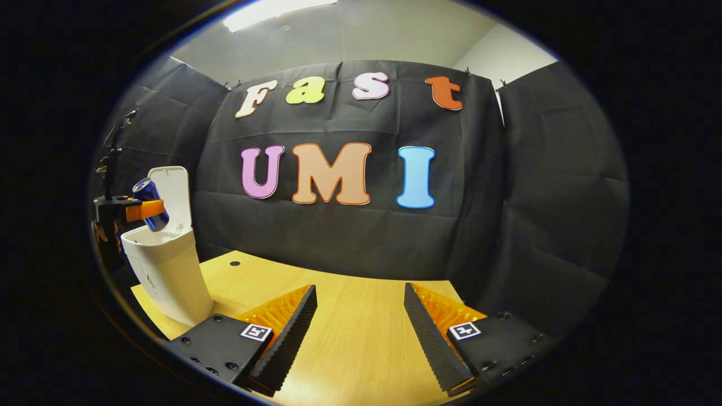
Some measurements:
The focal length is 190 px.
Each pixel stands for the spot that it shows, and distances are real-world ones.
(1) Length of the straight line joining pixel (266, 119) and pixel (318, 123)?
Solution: They're about 34.7 centimetres apart.
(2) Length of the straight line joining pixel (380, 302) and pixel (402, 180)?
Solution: They're about 54.4 centimetres apart.
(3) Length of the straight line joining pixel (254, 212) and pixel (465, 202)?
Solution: They're about 102.3 centimetres apart.
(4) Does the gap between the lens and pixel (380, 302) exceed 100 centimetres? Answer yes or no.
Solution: no
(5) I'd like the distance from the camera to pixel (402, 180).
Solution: The camera is 74.4 centimetres from pixel (402, 180).
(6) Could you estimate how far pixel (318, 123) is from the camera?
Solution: Estimated at 78.1 centimetres.
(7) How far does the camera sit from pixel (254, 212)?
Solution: 87.9 centimetres or so.
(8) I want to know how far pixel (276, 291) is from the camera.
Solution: Maybe 57.5 centimetres.
